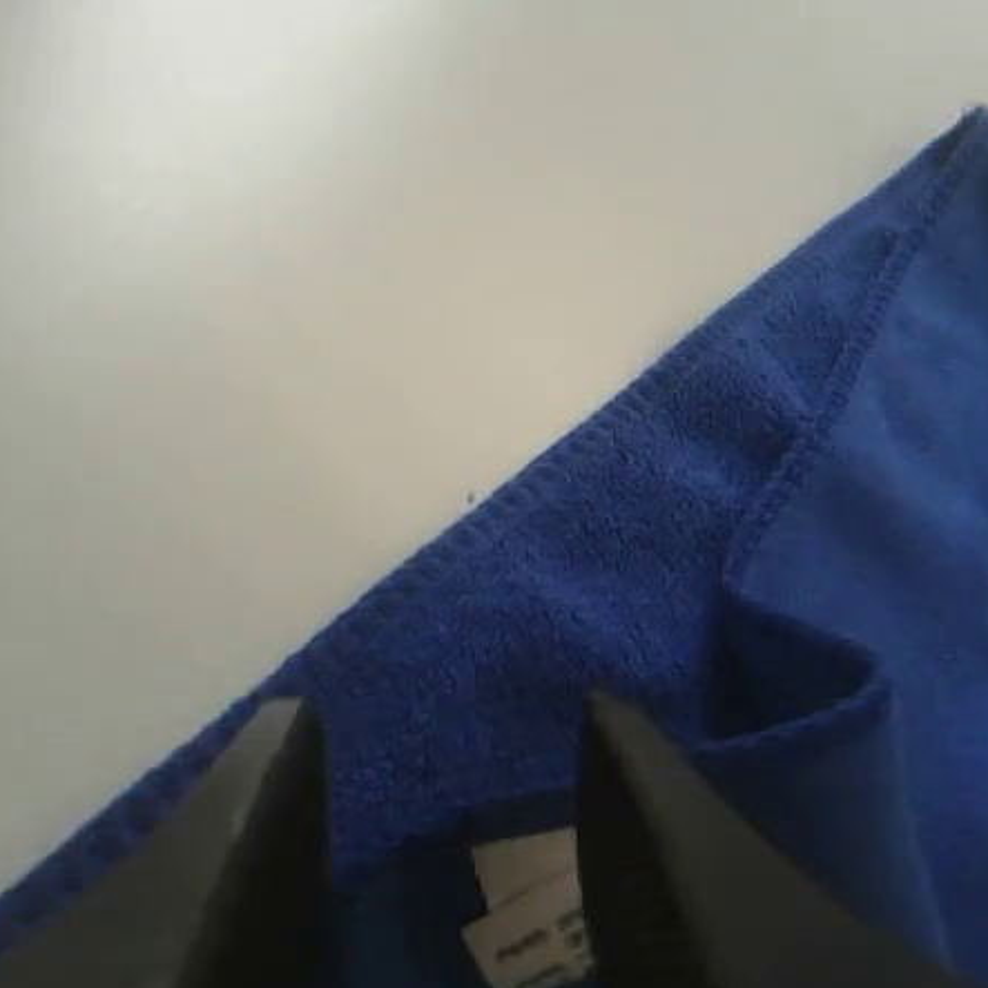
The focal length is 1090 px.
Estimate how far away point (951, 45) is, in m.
0.34
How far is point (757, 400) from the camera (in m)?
0.21
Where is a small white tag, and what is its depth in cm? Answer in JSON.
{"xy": [531, 942], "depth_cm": 13.9}
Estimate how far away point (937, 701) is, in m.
0.20
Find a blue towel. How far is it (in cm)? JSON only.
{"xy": [848, 540], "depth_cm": 20.8}
